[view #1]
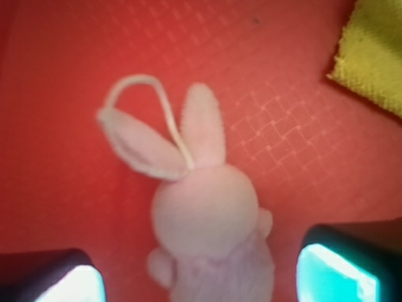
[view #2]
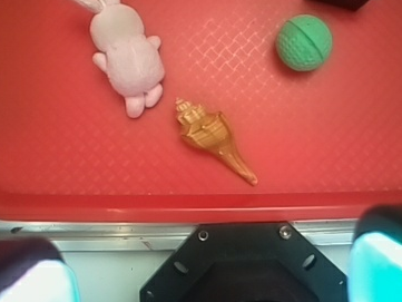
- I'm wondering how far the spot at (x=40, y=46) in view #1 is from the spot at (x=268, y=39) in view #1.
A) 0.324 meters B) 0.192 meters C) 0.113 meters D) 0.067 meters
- C
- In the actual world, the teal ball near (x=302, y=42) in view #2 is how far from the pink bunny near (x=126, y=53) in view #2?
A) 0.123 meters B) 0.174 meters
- A
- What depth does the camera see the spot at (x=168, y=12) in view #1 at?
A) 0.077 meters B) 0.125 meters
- B
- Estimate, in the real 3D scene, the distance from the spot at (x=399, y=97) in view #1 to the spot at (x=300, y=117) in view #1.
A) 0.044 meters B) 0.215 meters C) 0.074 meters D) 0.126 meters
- A
